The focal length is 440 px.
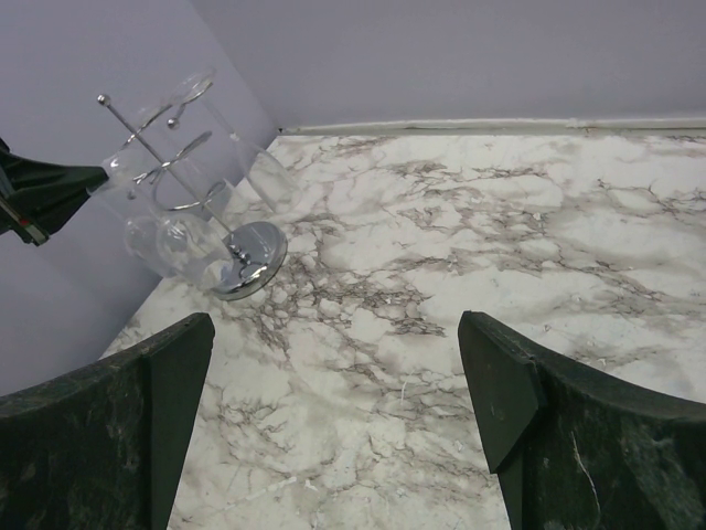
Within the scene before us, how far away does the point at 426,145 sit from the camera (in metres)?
0.69

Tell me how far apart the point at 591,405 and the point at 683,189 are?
0.51 meters

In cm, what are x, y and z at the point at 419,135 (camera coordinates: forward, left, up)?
(71.5, -10.6, 21.7)

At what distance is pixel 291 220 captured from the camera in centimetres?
72.3

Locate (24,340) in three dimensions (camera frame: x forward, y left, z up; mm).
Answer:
(671, 517, -115)

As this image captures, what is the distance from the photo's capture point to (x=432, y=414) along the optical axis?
428 mm

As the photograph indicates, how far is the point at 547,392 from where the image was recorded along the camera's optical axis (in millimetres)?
86

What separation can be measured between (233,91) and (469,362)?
88.7cm

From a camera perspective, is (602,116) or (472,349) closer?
(472,349)

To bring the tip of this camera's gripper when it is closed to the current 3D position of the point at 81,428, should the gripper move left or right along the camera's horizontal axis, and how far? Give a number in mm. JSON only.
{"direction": "left", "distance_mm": 42}

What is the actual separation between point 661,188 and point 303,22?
1.874 ft

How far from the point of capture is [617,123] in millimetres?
553

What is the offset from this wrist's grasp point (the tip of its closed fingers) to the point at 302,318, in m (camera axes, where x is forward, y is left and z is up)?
(0.431, 0.063, -0.050)

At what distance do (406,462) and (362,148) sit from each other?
1.735 feet

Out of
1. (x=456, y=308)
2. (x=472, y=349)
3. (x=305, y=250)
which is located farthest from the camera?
(x=305, y=250)

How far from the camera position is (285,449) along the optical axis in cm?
47.4

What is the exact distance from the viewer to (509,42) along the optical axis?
0.56 metres

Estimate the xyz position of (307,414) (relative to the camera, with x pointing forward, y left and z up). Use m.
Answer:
(0.489, 0.054, -0.166)

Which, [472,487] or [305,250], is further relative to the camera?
[305,250]

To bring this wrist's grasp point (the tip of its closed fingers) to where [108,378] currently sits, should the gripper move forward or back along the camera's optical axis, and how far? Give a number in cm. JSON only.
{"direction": "back", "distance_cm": 6.0}

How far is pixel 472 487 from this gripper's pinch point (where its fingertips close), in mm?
305

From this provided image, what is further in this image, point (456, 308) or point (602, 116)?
point (602, 116)

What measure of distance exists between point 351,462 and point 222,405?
20.1 cm

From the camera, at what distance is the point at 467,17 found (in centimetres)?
56.0

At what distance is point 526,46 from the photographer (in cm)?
55.2

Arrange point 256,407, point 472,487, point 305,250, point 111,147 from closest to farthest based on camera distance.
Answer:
point 472,487, point 256,407, point 305,250, point 111,147

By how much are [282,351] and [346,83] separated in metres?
0.49
